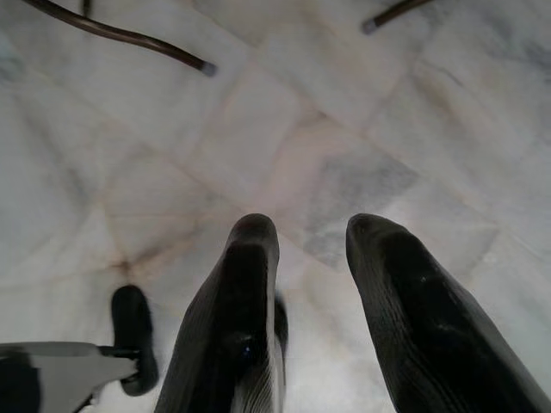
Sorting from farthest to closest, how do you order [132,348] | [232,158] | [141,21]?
[141,21] > [232,158] > [132,348]

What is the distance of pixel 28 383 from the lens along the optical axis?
0.331 meters

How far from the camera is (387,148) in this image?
0.668 m

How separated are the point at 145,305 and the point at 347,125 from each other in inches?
20.19

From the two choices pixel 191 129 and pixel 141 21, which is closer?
pixel 191 129

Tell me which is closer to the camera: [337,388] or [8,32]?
[337,388]

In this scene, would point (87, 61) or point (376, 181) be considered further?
point (87, 61)

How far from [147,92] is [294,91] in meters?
0.309

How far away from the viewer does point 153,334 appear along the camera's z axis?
0.640 m

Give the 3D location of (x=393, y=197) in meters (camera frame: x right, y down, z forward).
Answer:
(0.218, -0.011, 0.656)

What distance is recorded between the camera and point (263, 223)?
0.094 m

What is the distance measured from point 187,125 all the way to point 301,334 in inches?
17.91

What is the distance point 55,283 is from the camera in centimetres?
65.7

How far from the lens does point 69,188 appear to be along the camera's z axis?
27.22 inches

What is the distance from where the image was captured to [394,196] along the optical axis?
2.153 feet

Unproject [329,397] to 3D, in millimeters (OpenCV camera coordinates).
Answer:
(92, 345, 615)

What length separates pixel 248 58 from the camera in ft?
2.302

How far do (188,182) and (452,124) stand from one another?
523 mm

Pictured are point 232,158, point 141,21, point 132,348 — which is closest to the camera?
point 132,348

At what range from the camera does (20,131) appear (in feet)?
2.539

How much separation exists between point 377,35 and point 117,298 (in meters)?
0.718

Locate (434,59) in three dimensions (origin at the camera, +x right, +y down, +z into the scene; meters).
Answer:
(0.315, -0.287, 0.695)

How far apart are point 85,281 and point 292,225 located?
40.5 cm
